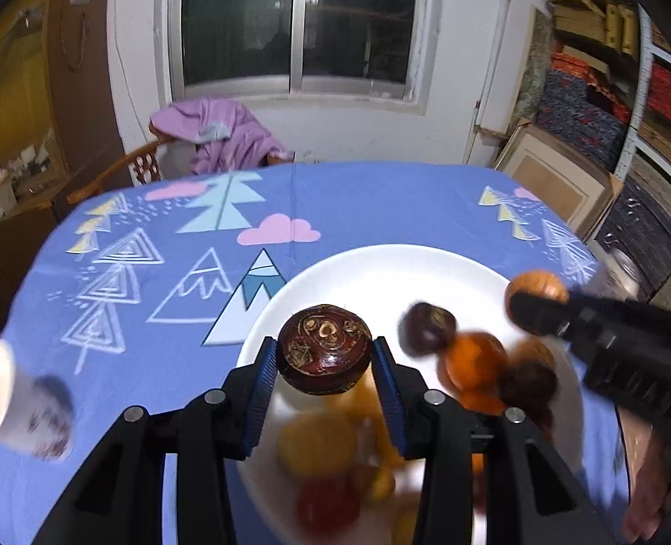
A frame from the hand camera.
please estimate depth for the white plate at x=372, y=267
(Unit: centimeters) 22.8 centimeters
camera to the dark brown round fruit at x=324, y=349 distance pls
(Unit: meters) 0.108 meters
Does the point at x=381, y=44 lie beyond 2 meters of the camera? no
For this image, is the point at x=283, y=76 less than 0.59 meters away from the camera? no
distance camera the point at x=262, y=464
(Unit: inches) 4.5 inches
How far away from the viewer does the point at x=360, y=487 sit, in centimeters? 10.9 centimeters
